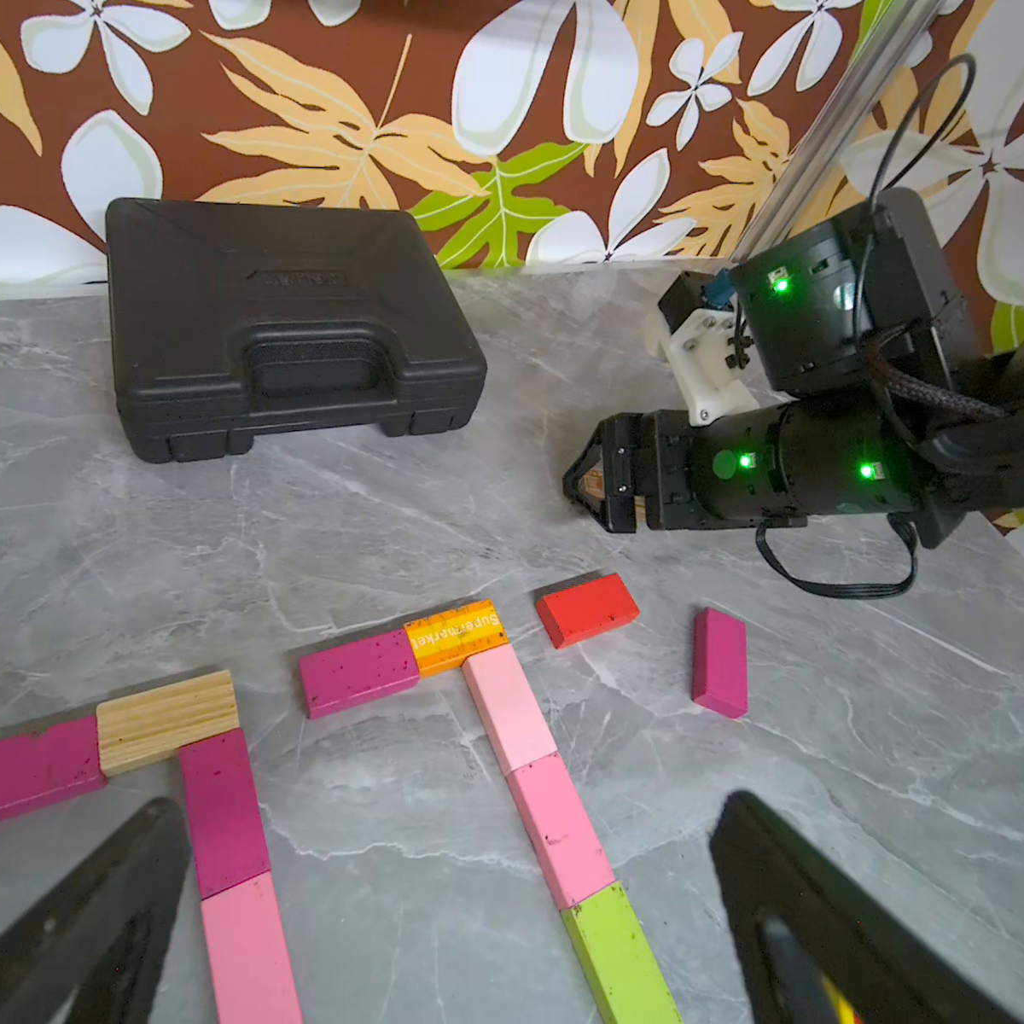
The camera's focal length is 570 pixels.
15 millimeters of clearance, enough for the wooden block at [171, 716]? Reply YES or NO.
NO.
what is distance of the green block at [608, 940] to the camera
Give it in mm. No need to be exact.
263 millimeters.
